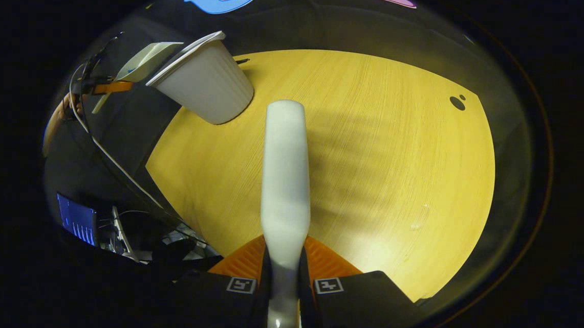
Camera distance of pixel (212, 106)? Answer: 0.325 metres.
How far does pixel (222, 245) sit from pixel (329, 195)? Answer: 0.253 metres.
Camera distance of pixel (303, 255)? Answer: 0.101 metres.
More than 0.2 metres between the camera and pixel (222, 245)? Return a boolean. Answer: True
